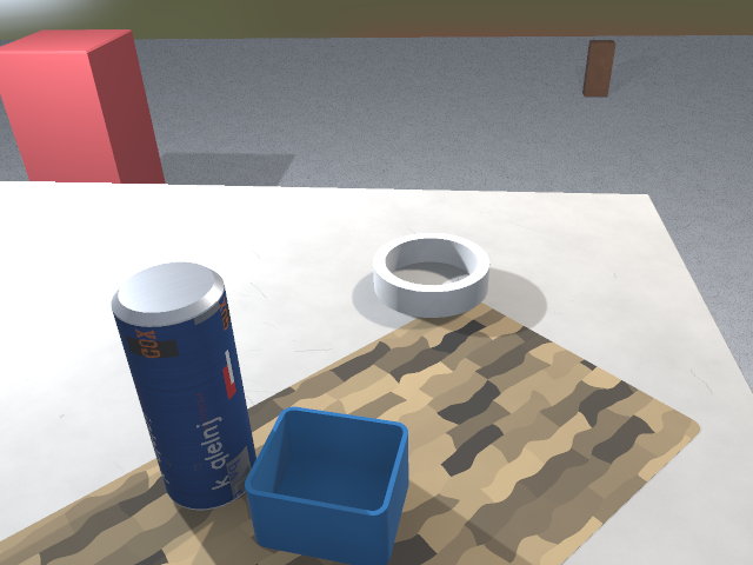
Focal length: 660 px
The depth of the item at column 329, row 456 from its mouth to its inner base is 3.9 cm.
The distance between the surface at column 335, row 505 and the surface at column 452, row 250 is 30.4 cm.
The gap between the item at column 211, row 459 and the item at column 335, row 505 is 1.3 cm.
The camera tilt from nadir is 58 deg.
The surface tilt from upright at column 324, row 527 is 0 deg.
